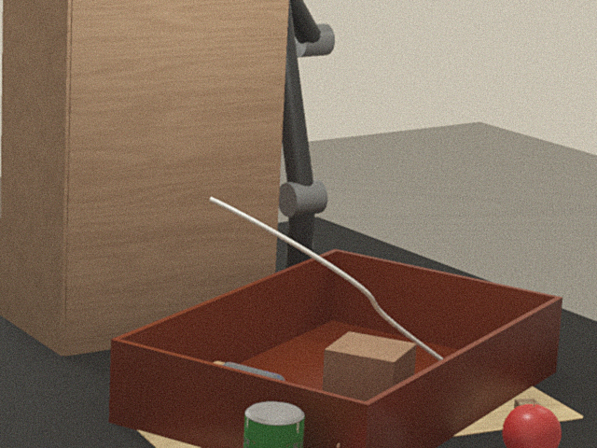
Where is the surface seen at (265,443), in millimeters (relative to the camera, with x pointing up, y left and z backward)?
(-271, 41, -2355)

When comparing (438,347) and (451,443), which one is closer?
(451,443)

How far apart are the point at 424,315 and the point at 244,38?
52.1 cm

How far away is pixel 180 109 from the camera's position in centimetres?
288.2

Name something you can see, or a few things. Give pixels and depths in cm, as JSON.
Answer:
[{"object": "box", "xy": [367, 365], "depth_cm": 266.0}]

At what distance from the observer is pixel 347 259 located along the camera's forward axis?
3.07m

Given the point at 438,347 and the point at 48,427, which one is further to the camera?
the point at 438,347

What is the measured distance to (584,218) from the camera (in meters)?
7.29

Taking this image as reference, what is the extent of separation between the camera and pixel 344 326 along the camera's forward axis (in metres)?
3.08

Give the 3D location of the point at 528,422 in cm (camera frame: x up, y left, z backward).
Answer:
(-26.2, -30.4, -253.0)

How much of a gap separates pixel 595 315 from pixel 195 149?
3.38 meters

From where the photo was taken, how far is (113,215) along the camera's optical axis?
2863 millimetres

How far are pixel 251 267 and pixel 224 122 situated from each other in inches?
9.67

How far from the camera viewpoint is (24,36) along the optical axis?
287.4 cm

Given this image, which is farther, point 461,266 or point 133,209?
point 461,266

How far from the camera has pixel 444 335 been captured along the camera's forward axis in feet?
9.85

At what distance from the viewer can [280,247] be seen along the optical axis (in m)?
3.52

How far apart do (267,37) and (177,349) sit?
1.727 ft
